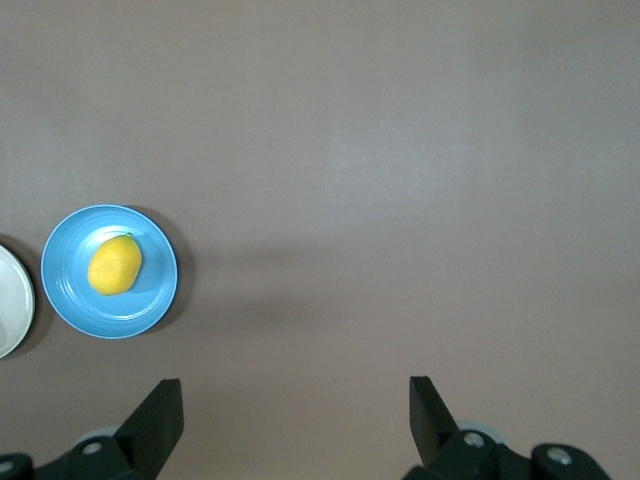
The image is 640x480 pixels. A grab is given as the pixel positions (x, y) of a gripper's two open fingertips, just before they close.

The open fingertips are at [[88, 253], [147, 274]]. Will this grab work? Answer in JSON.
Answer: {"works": true}

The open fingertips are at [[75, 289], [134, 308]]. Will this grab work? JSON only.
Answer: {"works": false, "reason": "slips"}

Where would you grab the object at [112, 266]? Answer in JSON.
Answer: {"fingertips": [[88, 254], [146, 276]]}

